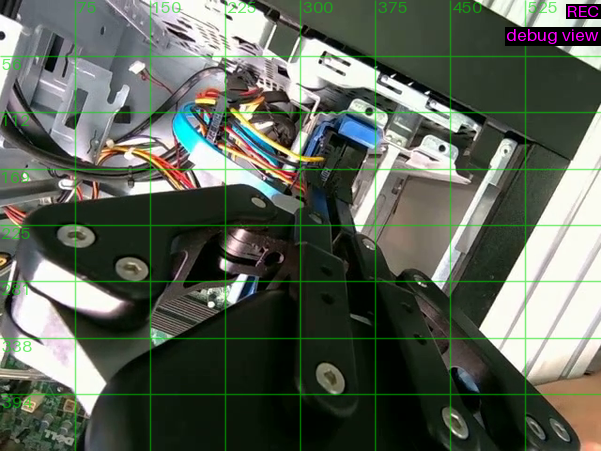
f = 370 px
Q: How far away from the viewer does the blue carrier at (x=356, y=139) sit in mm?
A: 161 mm.
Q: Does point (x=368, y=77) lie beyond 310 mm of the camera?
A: Nope.
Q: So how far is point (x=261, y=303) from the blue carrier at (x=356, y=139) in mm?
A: 100 mm.
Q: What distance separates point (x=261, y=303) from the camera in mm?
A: 84 mm.
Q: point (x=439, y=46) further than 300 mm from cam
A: Nope.
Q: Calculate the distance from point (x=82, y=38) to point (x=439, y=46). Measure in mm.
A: 223 mm.
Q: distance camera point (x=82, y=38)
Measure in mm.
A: 238 mm.
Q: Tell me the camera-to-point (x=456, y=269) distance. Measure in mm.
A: 164 mm.
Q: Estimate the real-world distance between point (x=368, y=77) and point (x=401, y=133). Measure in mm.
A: 33 mm.
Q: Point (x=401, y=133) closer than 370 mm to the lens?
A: Yep.
